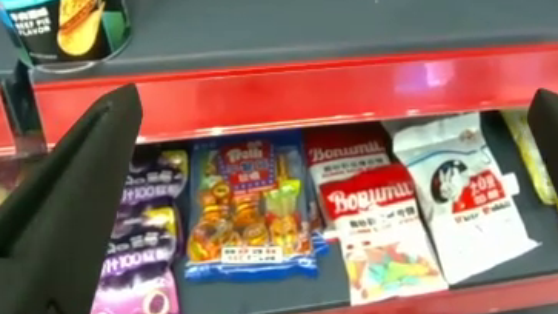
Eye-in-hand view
distance camera pixel (x=269, y=177)
=> Somewhere near 690 millimeters.
Give the depth of pixel (x=177, y=83) relative to the camera.
=> Somewhere near 288 millimeters.
Can you tell how far pixel (x=106, y=160) is from the camera?
=> Roughly 112 millimeters from the viewpoint.
As seen in the photo, which lies farther from the camera: pixel (x=229, y=26) or pixel (x=484, y=256)?
=> Pixel (x=484, y=256), it's more distant.
How far back from the lens is pixel (x=400, y=57)?
=> I'd say 297 millimeters.
At what distance from the camera does pixel (x=205, y=187) appear?
=> It's about 681 millimeters away.
I'm wondering how far pixel (x=177, y=83) is from pixel (x=400, y=57).
=> Roughly 131 millimeters in a straight line.
